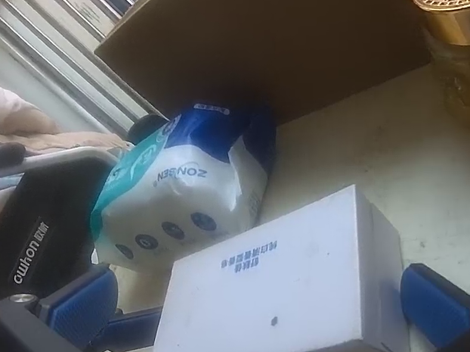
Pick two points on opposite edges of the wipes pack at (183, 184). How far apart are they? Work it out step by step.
Actual span ~ 13.5 cm
Edge pixels: (91, 230), (274, 141)
Span in the image = sqrt((274 - 91)**2 + (230 - 141)**2) = 203 px
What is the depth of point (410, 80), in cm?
24.3
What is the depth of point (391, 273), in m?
0.15
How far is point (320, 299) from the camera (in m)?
0.14
